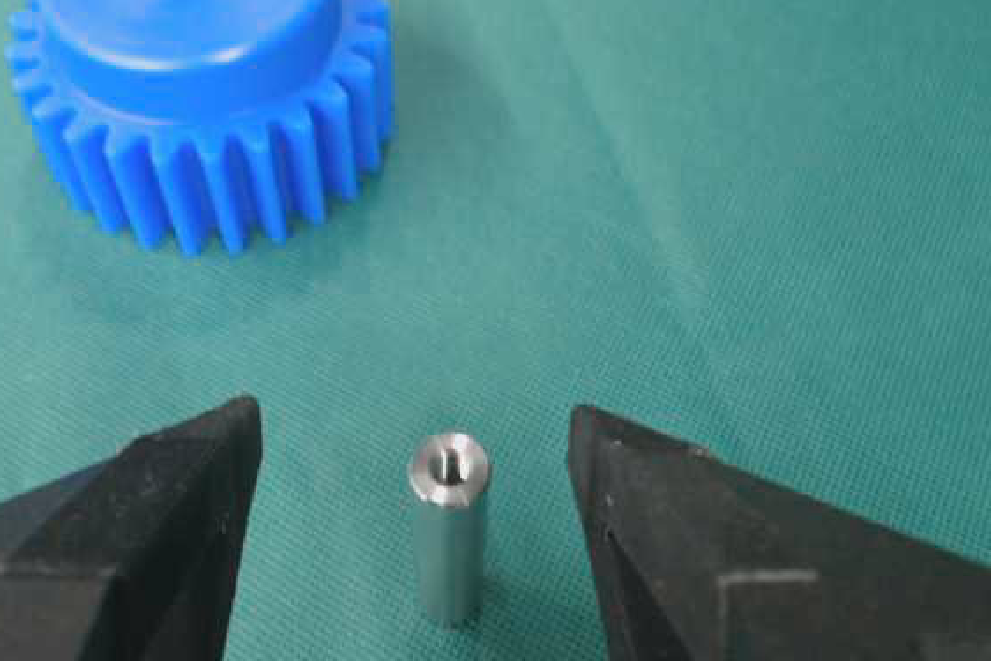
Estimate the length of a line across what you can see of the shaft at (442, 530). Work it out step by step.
Actual size ≈ 1.0 cm
Edge pixels: (415, 530), (485, 530)
Size in the image = 485 - 415 = 70 px
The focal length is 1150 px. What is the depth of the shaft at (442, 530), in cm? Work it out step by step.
Depth = focal length × actual size / size in the image = 1150 × 1.0 / 70 = 16.4 cm
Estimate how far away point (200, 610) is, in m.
0.13
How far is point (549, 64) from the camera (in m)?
0.27
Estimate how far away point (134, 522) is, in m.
0.11
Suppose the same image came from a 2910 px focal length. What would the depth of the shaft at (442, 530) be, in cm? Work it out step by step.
Depth = focal length × actual size / size in the image = 2910 × 1.0 / 70 = 41.6 cm
